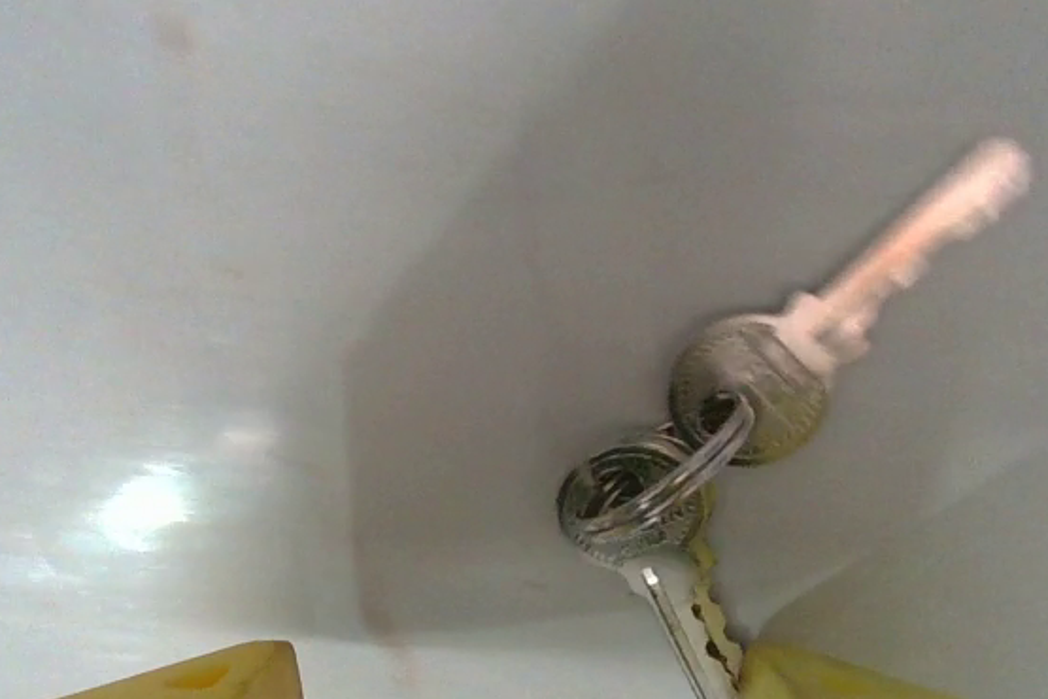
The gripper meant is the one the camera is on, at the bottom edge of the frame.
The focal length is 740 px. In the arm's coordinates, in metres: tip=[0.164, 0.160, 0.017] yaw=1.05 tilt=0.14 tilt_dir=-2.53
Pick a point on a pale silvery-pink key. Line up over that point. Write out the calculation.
Pale silvery-pink key: pixel (865, 274)
Where the gripper would land: (526, 655)
Error right in the image ~ 0.033 m
Error up in the image ~ 0.053 m
Image right, in the arm's axes = (cos(yaw), sin(yaw)) = (cos(1.05), sin(1.05)) = (0.498, 0.867)
Image up, in the arm's axes = (-sin(yaw), cos(yaw)) = (-0.867, 0.498)
Move = error right * image right + error up * image up = 0.033 * (0.498, 0.867) + 0.053 * (-0.867, 0.498) = (-0.030, 0.055) m
Goal = tip + move = (0.164, 0.160) + (-0.030, 0.055) = (0.134, 0.215) m
Distance to move = sqrt((-0.030)**2 + 0.055**2) = 0.063 m
Lined up before the move (within 0.02 m)? 0.063 >= 0.02, so no
